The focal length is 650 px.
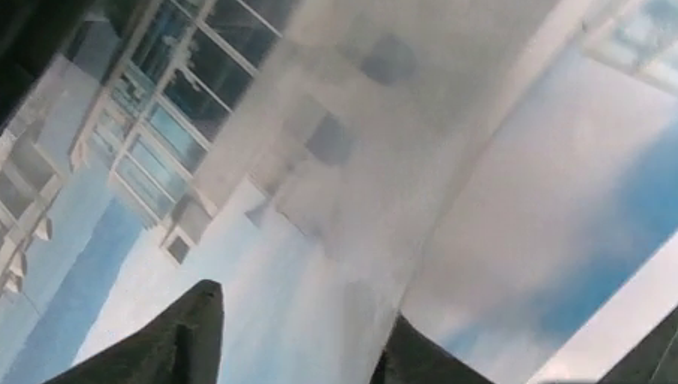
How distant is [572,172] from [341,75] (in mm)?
87

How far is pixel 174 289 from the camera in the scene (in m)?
0.27

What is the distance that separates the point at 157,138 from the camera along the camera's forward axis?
274 mm

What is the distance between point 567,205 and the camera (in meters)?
0.21

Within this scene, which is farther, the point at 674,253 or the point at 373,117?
the point at 373,117

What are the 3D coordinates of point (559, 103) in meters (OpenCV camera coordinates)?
(0.069, -0.028, 0.207)

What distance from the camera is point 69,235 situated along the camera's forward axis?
29.6 centimetres

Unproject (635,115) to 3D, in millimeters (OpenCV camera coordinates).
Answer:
(89, -23, 199)

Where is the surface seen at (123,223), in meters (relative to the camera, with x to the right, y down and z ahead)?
(-0.095, 0.014, 0.283)

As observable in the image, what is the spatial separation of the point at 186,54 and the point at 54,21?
0.215 ft

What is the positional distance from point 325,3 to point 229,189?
80mm

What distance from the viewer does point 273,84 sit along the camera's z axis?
0.25 meters

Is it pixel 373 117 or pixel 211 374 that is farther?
pixel 373 117

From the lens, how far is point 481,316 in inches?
8.59

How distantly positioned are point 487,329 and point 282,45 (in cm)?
12.8

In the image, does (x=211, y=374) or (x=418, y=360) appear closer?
(x=418, y=360)

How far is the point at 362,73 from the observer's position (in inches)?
9.22

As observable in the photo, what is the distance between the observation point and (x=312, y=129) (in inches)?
9.56

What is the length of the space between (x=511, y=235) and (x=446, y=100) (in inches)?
1.96

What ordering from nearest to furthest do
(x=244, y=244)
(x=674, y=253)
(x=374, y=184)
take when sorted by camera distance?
(x=674, y=253) < (x=374, y=184) < (x=244, y=244)

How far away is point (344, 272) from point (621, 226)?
94 millimetres

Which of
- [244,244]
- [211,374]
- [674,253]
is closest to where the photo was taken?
[211,374]

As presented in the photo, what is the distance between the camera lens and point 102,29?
28.6cm
